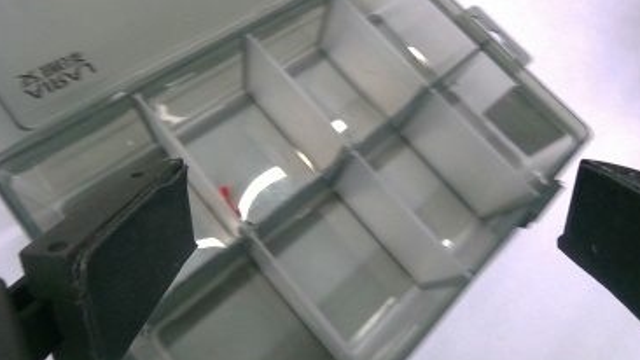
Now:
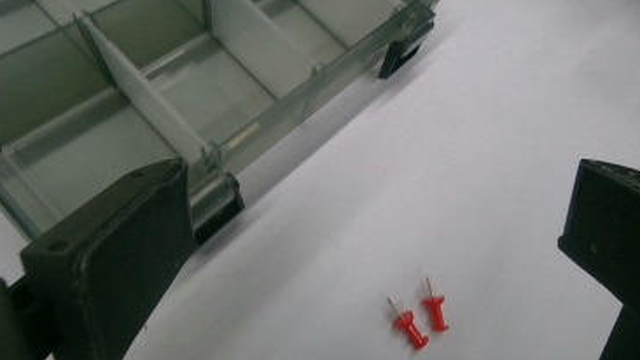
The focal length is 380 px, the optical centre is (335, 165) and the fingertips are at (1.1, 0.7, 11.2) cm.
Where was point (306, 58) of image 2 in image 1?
[451, 260]
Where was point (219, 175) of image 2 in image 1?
out of view
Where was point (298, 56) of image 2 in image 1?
[440, 255]
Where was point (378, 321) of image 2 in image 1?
out of view
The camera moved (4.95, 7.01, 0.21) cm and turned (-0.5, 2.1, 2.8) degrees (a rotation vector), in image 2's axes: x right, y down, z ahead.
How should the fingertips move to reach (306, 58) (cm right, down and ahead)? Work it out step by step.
In image 1: (451, 260)
Lens distortion: small
With the camera's turn undone = (451, 260) rotated by (0.5, -2.1, -2.8) degrees = (440, 250)
Shift in y = 250 − 58 = 192 px
Pixels from centre = 250 − 165 = 85 px
Depth = (focal length × move down − pixels from centre × move ahead) ÷ shift = (380 × 7.01 − 85 × 0.21) ÷ 192 = (2663.8 − 17.85) ÷ 192 = 2645.95 ÷ 192 = 13.8 cm
Right of the camera = (x − centre x) × depth ÷ focal length = (306 − 335) × 13.8 ÷ 380 = -1.1 cm
Down from the camera = (y − centre y) × depth ÷ focal length = (58 − 165) × 13.8 ÷ 380 = -3.9 cm
From the fingertips = (right, down, depth) − fingertips = (-1.1, -3.9, 13.8) − (1.1, 0.7, 11.2) = (-2.2, -4.6, 2.6) cm
Between the fingers? no
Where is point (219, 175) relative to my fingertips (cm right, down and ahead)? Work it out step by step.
In image 1: out of view, so can't triangulate
Depth ≈ 12.0 cm
Right of the camera = (x − centre x) × depth ÷ focal length = (219 − 335) × 12.0 ÷ 380 = -3.7 cm
Down from the camera = (y − centre y) × depth ÷ focal length = (175 − 165) × 12.0 ÷ 380 = 0.3 cm
From the fingertips = (right, down, depth) − fingertips = (-3.7, 0.3, 12.0) − (1.1, 0.7, 11.2) = (-4.8, -0.4, 0.8) cm
Between the fingers? maybe
